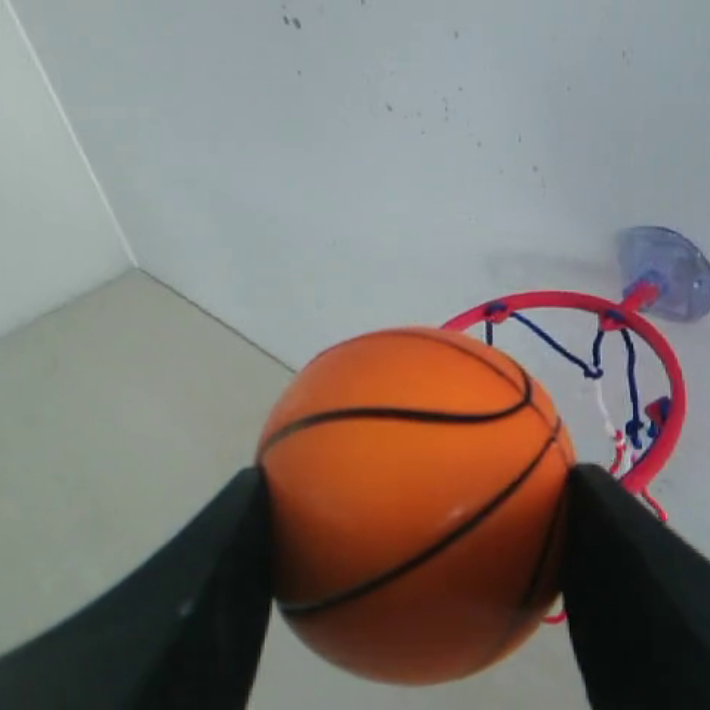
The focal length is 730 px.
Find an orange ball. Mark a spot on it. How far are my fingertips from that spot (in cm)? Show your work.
Where the fingertips would meet: at (416, 518), depth ≈ 12.0 cm
Orange ball: at (416, 457), depth ≈ 10.1 cm
Forward = object depth - fingertip depth = 10.1 - 12.0 = -1.9 cm
Right of the fingertips ≈ 0.0 cm
Down from the fingertips ≈ -1.3 cm
Total distance = √(forward² + right² + down²) = √((-1.9)² + 0.0² + (-1.3)²) = 2.3 cm
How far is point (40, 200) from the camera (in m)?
0.831
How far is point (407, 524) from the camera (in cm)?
9.9
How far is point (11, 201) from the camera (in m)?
0.809
